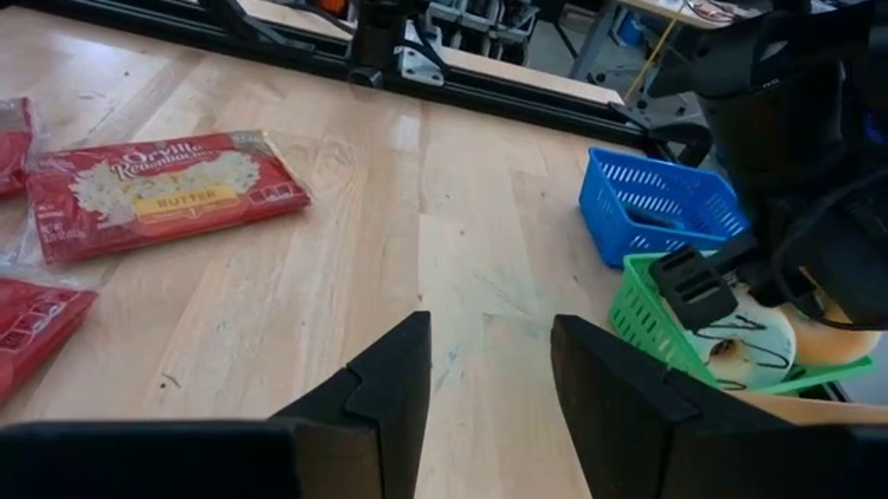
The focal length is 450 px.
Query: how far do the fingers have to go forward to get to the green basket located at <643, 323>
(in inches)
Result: 6.8 in or so.
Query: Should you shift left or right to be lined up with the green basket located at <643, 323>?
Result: From what I can see, right.
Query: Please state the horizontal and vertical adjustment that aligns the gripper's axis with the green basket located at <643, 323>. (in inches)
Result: You'd move 4.8 in right and 3.8 in down.
